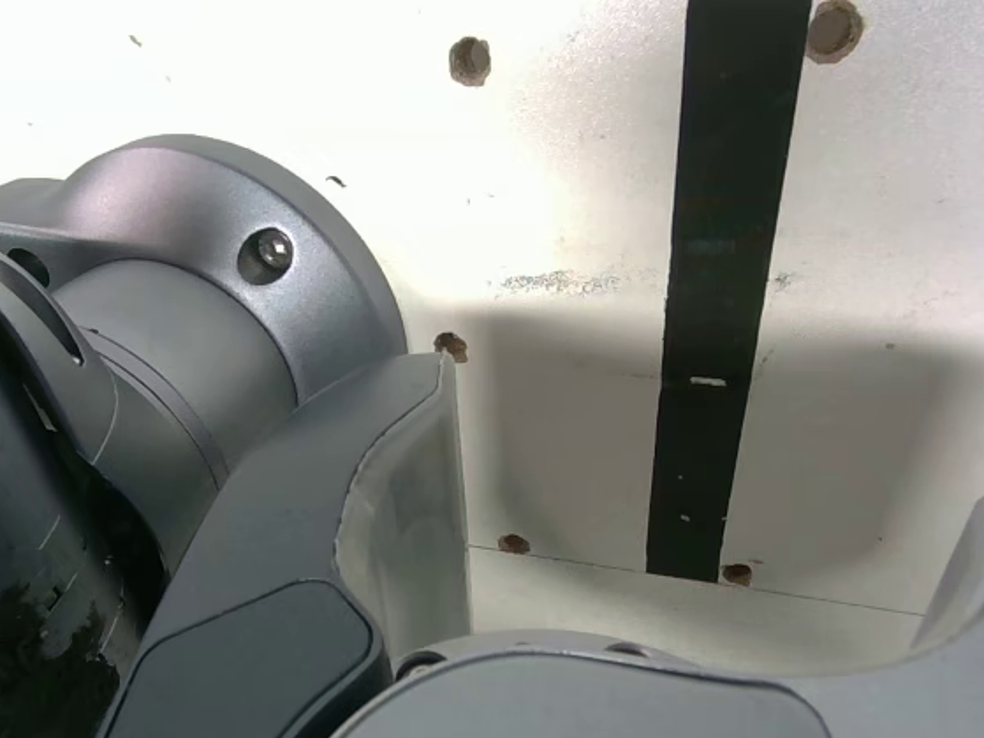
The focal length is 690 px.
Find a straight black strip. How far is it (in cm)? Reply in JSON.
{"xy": [726, 265], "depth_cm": 14.4}
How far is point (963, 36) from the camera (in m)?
0.111
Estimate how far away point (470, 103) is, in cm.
13.9
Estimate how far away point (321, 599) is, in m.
0.072
